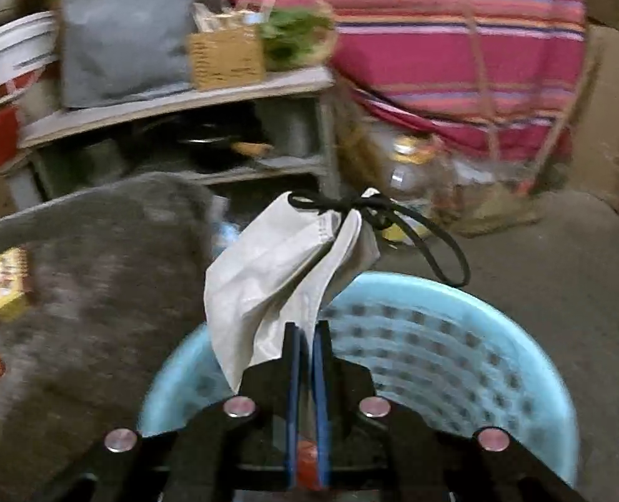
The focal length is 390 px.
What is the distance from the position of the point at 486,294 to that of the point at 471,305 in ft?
2.586

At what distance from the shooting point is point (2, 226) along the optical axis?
0.455m

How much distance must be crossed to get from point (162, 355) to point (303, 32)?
2.769 feet

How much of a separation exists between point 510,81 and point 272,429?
1375mm

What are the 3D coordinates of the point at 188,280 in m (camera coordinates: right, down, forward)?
(-0.117, 0.029, 0.361)

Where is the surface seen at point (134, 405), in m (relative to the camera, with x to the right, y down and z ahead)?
(-0.112, 0.101, 0.216)

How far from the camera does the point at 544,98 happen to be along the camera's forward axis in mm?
1126

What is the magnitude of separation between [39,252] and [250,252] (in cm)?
38.9

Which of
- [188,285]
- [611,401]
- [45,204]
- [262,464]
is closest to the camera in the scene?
[262,464]

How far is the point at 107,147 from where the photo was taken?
2.868 feet

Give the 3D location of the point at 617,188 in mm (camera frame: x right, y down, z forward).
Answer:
(1216, -229, 1143)

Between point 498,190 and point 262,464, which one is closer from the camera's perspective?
point 262,464

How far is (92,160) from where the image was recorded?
2.890ft

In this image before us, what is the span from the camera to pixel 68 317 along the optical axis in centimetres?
29.1

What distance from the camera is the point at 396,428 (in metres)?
0.071

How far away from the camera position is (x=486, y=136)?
1191 millimetres

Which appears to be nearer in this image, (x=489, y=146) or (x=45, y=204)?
(x=45, y=204)

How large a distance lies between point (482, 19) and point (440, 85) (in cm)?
28.2

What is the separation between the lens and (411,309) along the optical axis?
0.945ft

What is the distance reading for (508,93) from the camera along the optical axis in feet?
3.654

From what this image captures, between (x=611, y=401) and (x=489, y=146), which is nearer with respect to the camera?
(x=611, y=401)

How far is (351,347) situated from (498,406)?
0.438ft

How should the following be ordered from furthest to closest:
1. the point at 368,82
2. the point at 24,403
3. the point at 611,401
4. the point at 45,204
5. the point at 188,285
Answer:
the point at 368,82 > the point at 611,401 > the point at 45,204 > the point at 188,285 > the point at 24,403
